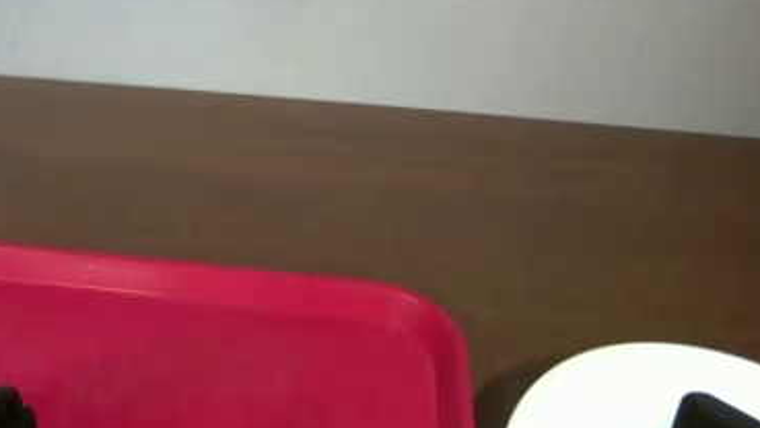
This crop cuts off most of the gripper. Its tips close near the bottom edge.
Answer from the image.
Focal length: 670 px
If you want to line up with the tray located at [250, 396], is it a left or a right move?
left
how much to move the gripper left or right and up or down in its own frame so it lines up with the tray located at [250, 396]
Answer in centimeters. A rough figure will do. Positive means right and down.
[-5, 15]
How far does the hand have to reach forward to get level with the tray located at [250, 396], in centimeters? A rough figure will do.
17
